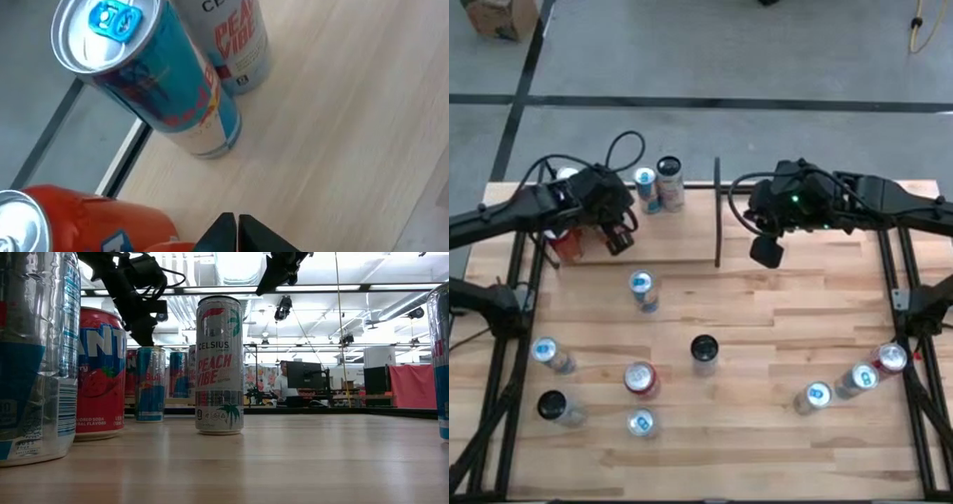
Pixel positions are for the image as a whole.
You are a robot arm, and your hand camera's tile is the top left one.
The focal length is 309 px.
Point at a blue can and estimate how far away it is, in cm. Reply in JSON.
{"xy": [150, 70], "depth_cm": 12.3}
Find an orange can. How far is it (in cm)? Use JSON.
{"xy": [44, 251], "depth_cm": 12.2}
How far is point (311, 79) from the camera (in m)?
0.227
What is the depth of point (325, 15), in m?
0.234
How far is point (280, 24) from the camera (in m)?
0.244
